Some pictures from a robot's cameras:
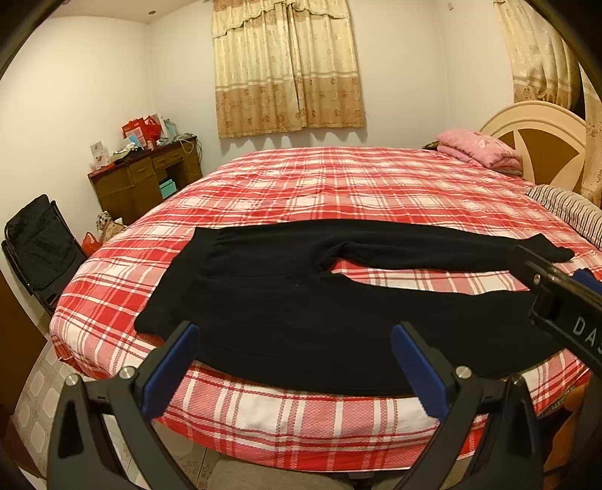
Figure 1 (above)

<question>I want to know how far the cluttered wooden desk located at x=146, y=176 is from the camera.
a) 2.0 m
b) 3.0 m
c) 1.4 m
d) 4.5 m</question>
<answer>c</answer>
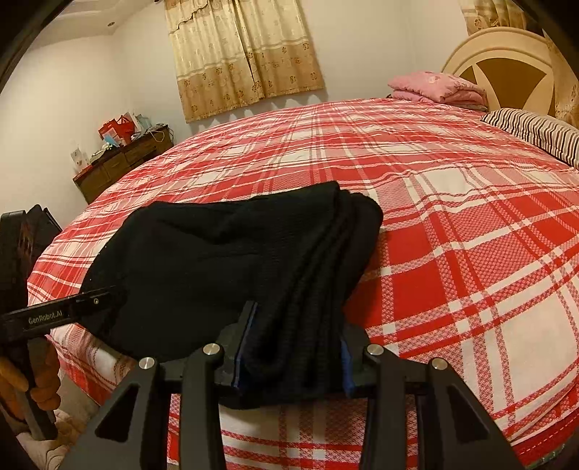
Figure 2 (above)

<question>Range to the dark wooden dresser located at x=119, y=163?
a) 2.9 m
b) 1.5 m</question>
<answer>b</answer>
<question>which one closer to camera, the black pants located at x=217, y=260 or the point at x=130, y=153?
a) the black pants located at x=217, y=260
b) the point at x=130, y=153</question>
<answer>a</answer>
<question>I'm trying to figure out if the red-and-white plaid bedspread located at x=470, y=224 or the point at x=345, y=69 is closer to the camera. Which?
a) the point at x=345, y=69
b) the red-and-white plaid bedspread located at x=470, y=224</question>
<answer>b</answer>
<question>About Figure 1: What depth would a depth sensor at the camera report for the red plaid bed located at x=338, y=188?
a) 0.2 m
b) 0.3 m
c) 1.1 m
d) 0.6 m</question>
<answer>d</answer>
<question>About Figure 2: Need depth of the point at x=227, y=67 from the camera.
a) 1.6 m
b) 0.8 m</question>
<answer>a</answer>
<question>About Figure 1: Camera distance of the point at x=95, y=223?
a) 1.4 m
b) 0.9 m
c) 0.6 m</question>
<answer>a</answer>
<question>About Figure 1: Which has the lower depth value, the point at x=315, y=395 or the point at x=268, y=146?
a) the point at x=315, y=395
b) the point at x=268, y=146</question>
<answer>a</answer>
